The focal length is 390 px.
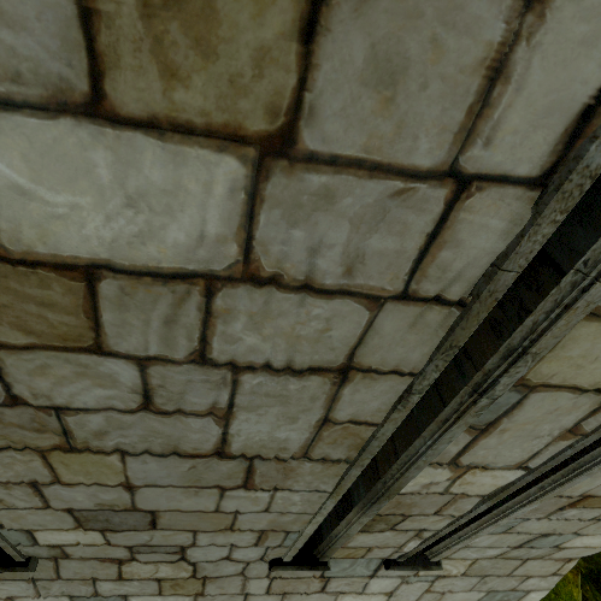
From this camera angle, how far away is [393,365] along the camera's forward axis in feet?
4.32

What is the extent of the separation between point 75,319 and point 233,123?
708 millimetres

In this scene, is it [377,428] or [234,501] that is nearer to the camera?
[377,428]

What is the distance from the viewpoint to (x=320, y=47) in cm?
67

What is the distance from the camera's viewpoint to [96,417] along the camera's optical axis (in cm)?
138

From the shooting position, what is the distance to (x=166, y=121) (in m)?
0.72

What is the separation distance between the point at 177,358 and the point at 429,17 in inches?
40.3

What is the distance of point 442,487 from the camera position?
2.17 m

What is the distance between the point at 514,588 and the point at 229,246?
475cm

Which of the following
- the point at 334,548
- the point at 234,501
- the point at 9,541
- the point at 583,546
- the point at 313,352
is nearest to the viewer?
the point at 313,352

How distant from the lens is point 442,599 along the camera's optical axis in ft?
12.7

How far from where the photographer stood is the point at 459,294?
1.12 meters

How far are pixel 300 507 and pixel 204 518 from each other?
0.59m

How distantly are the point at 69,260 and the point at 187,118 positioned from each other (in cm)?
46

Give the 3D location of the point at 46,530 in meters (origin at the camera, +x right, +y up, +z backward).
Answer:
(-1.56, -1.41, -2.20)

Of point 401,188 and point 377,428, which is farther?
point 377,428

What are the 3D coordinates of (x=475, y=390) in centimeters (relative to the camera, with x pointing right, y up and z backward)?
(65, -34, -150)

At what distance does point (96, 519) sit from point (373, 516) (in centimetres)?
165

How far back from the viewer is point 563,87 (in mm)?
768

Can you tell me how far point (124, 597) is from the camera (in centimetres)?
314

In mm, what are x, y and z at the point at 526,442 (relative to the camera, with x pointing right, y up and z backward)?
(1019, -650, -1825)

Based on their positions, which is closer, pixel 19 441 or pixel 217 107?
pixel 217 107

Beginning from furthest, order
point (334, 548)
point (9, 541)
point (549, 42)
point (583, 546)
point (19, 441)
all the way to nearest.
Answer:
point (583, 546), point (334, 548), point (9, 541), point (19, 441), point (549, 42)
